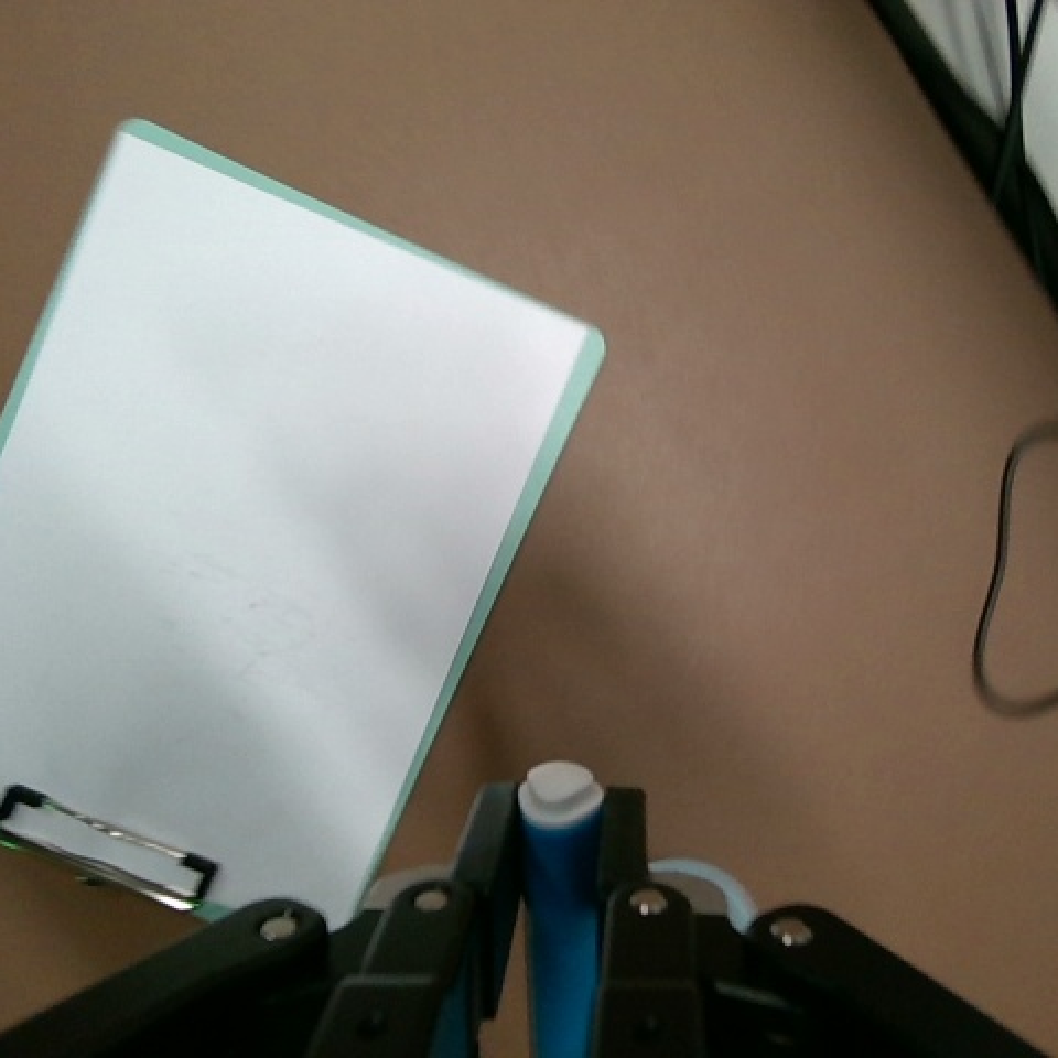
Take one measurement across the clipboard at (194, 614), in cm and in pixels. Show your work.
True size ≈ 30.6 cm
Endpoints: (81, 869), (369, 225)
Size in the image = √((369 − 81)² + (869 − 225)²) = 705 px
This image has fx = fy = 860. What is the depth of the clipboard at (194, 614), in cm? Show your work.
Depth = focal length × true size ÷ size in the image = 860 × 30.6 ÷ 705 = 37.3 cm
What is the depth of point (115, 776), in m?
0.371
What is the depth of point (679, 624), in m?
0.384
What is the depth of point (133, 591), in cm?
36.6
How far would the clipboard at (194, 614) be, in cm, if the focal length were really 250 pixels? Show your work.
Depth = focal length × true size ÷ size in the image = 250 × 30.6 ÷ 705 = 10.9 cm
